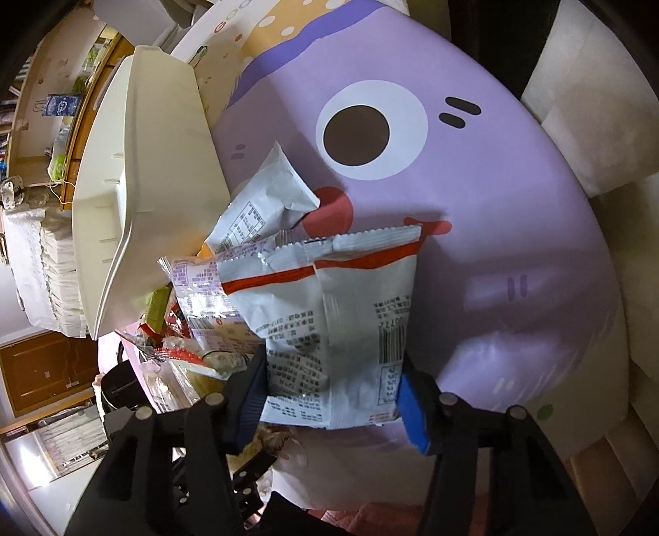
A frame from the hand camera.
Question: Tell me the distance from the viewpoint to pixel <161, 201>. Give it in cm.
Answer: 12.4 cm

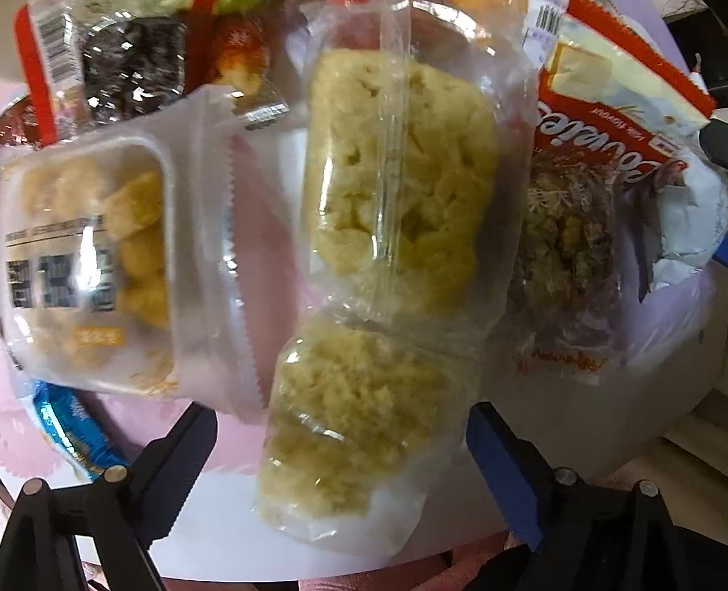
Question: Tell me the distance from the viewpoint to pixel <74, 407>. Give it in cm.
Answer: 9.4 cm

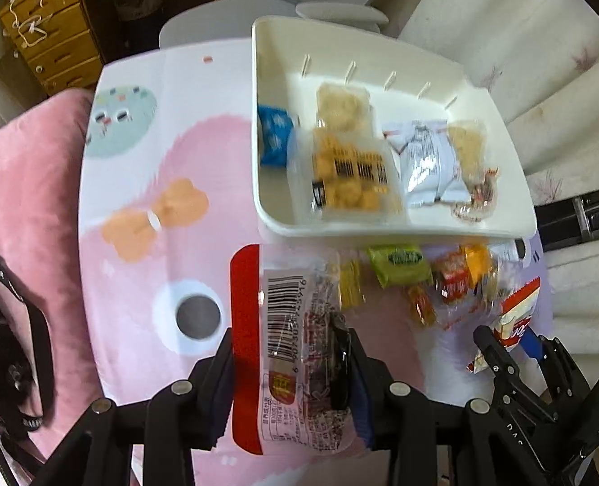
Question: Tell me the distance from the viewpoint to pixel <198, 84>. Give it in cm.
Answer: 28.3 cm

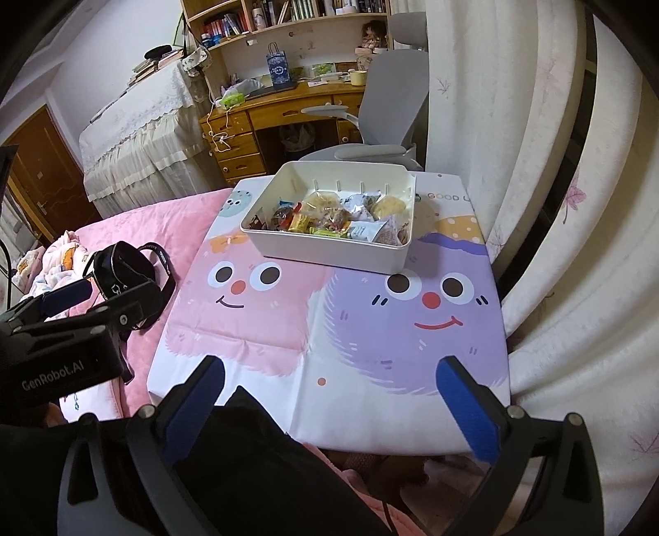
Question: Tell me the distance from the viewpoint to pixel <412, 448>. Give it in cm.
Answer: 28.6 cm

